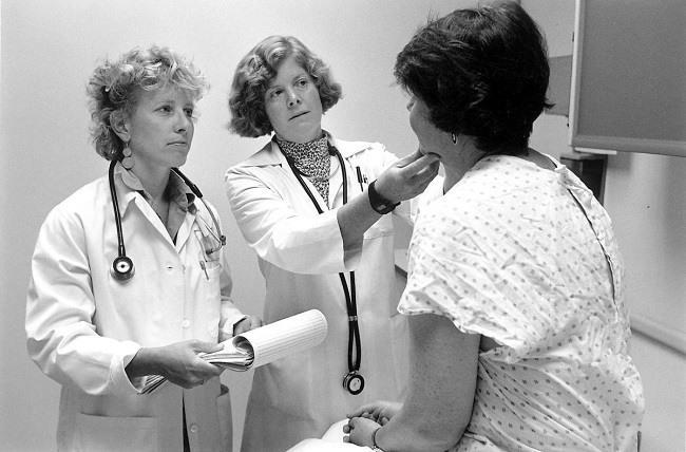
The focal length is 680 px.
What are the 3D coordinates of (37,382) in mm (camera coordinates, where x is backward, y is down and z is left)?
(-2068, 479, 934)

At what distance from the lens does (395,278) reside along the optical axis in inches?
79.6

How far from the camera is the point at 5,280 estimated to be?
2021mm

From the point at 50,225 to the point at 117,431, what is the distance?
19.6 inches

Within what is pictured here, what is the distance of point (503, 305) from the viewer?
93 cm

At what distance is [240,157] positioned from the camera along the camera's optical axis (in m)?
2.16

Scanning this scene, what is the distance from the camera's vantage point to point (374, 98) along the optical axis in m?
2.21

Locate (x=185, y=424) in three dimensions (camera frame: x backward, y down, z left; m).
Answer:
(-1.67, 0.49, 0.39)

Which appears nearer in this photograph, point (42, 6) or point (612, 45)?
point (612, 45)

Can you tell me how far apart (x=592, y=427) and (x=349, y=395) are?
89 centimetres

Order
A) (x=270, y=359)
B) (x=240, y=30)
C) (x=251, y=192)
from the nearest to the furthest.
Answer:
(x=270, y=359), (x=251, y=192), (x=240, y=30)

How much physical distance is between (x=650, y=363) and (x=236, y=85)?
1335 millimetres

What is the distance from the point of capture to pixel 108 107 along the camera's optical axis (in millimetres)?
1663

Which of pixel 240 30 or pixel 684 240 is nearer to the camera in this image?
pixel 684 240

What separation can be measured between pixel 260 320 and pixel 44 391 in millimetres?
779

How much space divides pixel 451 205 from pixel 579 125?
3.02ft

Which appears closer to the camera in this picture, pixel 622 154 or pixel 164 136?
pixel 164 136

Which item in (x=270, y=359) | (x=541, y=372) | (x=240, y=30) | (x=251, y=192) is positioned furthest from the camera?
(x=240, y=30)

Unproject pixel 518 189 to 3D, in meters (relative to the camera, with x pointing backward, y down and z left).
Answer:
(-1.00, -0.05, -0.26)

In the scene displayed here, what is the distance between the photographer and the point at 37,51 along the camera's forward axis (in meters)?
1.95

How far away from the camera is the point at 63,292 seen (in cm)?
149

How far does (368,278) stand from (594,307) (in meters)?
0.90

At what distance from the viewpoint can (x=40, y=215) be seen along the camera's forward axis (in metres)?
2.02
